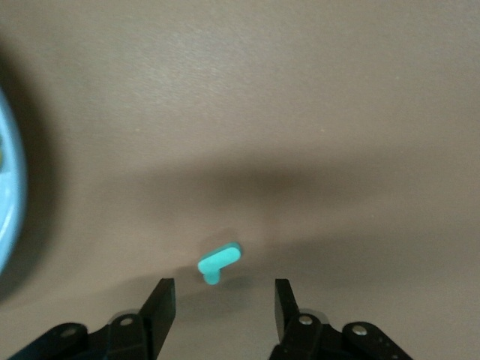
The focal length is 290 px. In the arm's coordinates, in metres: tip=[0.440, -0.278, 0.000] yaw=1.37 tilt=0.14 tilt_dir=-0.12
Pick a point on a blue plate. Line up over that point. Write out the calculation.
Blue plate: pixel (12, 161)
Spot straight below the gripper: (224, 283)
Gap right in the image ≈ -0.091 m
Gap up in the image ≈ 0.080 m
Image right, in the arm's axes = (cos(yaw), sin(yaw)) = (cos(1.37), sin(1.37)) = (0.199, 0.980)
Image up, in the arm's axes = (-sin(yaw), cos(yaw)) = (-0.980, 0.199)
Move = gap right × image right + gap up × image up = -0.091 × (0.199, 0.980) + 0.080 × (-0.980, 0.199) = (-0.097, -0.073) m
Goal = tip + move = (0.440, -0.278) + (-0.097, -0.073) = (0.343, -0.351) m
Length of the move = √((-0.097)² + (-0.073)²) = 0.121 m
Lined up before the move (within 0.02 m)? 0.121 ≥ 0.02, so no
